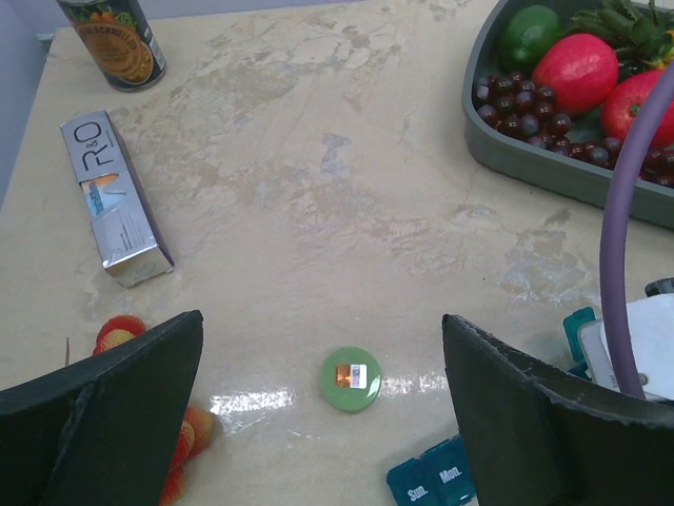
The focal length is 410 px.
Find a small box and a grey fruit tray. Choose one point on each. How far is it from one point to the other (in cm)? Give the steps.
Small box: pixel (132, 247), depth: about 34.8 cm
Grey fruit tray: pixel (572, 178), depth: about 37.4 cm
Gap in the image plane: about 39.6 cm
Depth gap = 37.4 - 34.8 = 2.6 cm
Straight-line distance = sqrt(gap in the image plane^2 + depth gap^2) = sqrt(39.6^2 + 2.6^2) = 39.7 cm
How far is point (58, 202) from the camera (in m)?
0.420
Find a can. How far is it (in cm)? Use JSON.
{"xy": [113, 28], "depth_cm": 42.2}
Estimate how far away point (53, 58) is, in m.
0.519
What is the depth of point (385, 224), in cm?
40.3
